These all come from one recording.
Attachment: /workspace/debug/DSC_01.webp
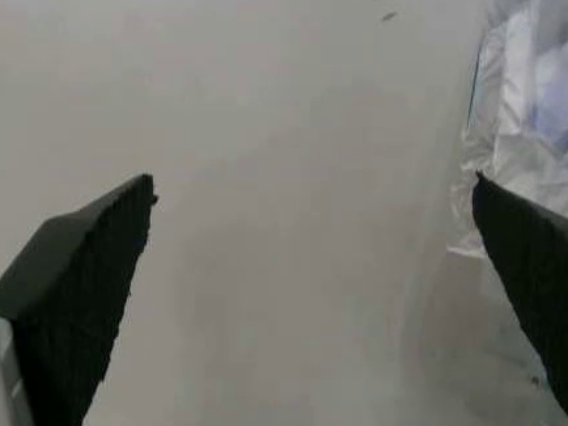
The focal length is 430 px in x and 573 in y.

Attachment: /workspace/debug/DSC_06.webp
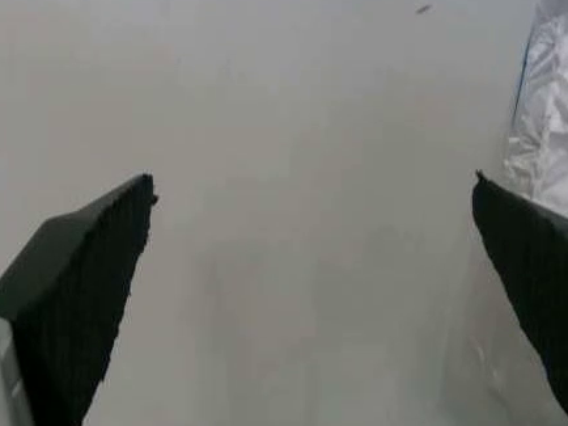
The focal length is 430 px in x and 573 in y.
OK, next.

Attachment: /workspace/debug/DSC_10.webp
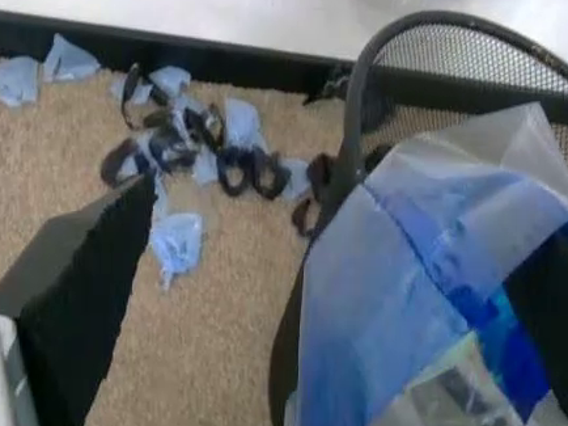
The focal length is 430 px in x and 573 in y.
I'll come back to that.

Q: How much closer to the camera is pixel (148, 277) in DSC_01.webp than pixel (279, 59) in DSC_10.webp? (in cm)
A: 14.3 cm.
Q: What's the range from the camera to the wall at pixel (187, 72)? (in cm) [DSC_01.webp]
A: Approximately 35.3 cm.
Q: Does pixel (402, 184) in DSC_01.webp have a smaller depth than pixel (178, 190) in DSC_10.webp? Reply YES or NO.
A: YES.
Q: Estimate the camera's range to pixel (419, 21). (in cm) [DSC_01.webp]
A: Approximately 35.5 cm.
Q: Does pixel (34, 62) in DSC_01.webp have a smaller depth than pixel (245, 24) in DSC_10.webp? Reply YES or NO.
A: YES.
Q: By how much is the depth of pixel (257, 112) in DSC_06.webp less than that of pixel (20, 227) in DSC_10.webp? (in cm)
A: 6.4 cm.
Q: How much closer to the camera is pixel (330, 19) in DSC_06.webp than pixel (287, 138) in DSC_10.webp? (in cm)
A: 22.2 cm.
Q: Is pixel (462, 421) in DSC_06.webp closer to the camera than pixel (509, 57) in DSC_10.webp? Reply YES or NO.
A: NO.
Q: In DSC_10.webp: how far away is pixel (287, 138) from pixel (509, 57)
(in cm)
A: Approximately 29.8 cm.
